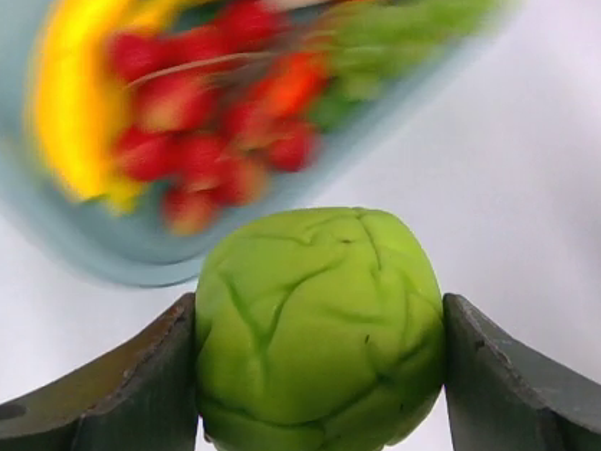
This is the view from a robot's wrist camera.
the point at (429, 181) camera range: 408 mm
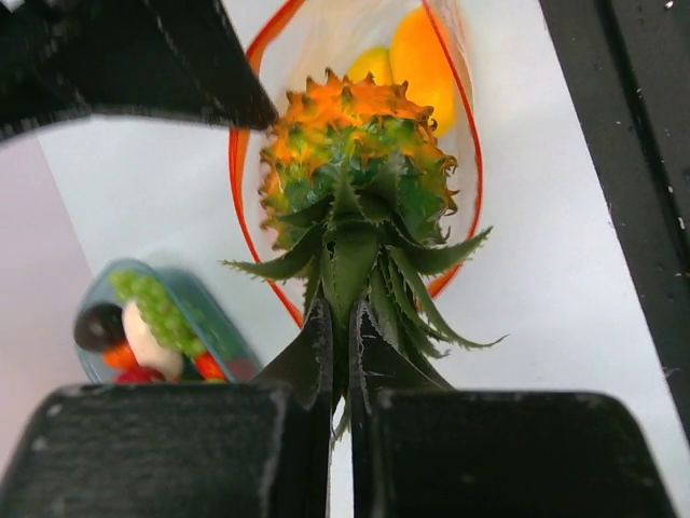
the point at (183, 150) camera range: 529 mm
